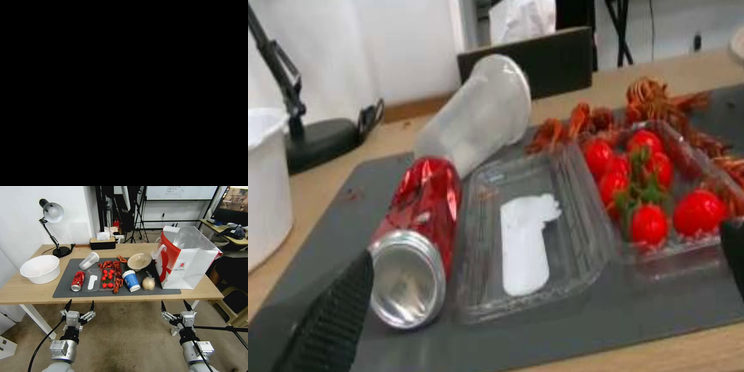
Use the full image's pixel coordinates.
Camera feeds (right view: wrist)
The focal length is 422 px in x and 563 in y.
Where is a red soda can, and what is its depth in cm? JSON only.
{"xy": [418, 238], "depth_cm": 26.8}
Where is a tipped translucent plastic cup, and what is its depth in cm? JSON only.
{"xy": [480, 112], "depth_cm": 49.3}
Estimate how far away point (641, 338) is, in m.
0.243
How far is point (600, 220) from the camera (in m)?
0.300
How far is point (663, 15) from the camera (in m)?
2.780
